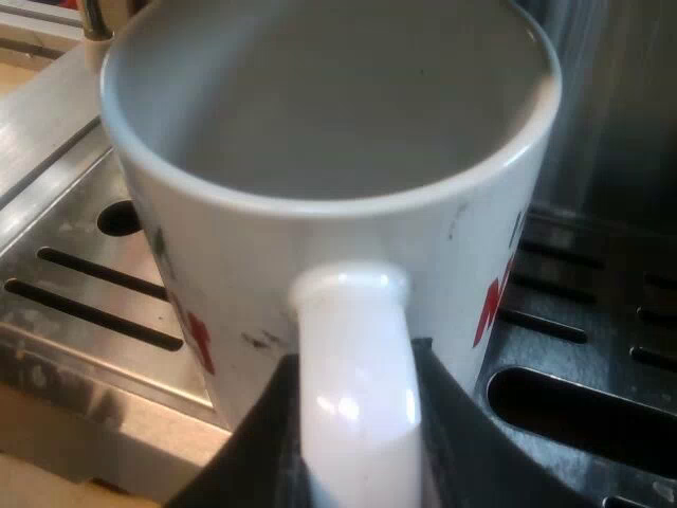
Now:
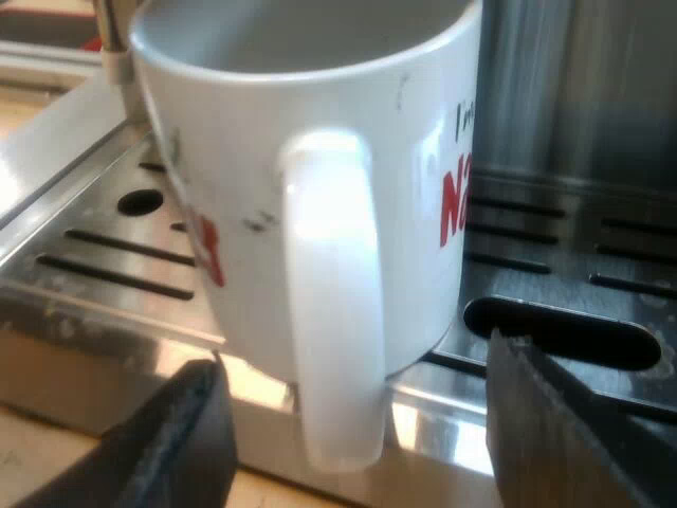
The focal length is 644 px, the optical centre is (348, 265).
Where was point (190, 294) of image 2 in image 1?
[177, 344]
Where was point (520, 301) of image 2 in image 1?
[553, 377]
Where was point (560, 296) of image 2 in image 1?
[596, 374]
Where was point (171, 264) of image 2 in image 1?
[155, 300]
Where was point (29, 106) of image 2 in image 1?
[8, 68]
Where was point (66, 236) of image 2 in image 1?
[39, 257]
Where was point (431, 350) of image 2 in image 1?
hidden
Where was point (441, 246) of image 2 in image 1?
[474, 345]
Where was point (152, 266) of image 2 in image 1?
[136, 303]
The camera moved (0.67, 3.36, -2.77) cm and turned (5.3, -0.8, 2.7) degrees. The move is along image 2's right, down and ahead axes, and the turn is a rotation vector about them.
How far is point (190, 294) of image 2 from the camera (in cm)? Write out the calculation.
In image 1: (177, 344)
Lens distortion: small
Without the rotation = (177, 344) rotated by (-5.3, 0.8, -2.7) degrees = (189, 413)
Disparity in y = 413 - 294 = 119 px
Pixels from centre = 413 - 265 = 148 px
Depth = (focal length · move down - pixels from centre · move ahead) / disparity = (644 · 3.36 - 148 · (-2.77)) / 119 = (2163.84 - (-409.96)) / 119 = 2573.8 / 119 = 21.6 cm
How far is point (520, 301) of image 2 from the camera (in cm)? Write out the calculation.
In image 1: (553, 377)
Lens distortion: small
Without the rotation = (553, 377) rotated by (-5.3, 0.8, -2.7) degrees = (574, 430)
Disparity in y = 430 - 301 = 129 px
Pixels from centre = 430 - 265 = 165 px
Depth = (focal length · move down - pixels from centre · move ahead) / disparity = (644 · 3.36 - 165 · (-2.77)) / 129 = (2163.84 - (-457.05)) / 129 = 2620.89 / 129 = 20.3 cm
